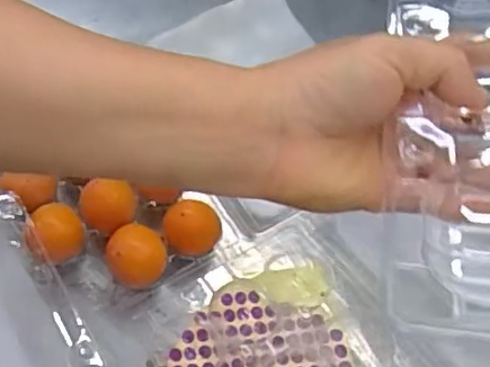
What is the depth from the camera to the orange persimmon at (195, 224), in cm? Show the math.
Edge pixels: (161, 228), (222, 228)
Real size across the line of sight: about 4.5 cm
Size in the image = 222 - 161 = 61 px
Focal length: about 660 px
Distance = focal length * real size / size in the image = 660 * 4.5 / 61 = 48.7 cm
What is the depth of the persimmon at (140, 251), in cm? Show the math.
Edge pixels: (136, 222), (136, 289)
Real size across the line of sight: about 5.0 cm
Size in the image = 289 - 222 = 67 px
Distance = focal length * real size / size in the image = 660 * 5.0 / 67 = 49.3 cm
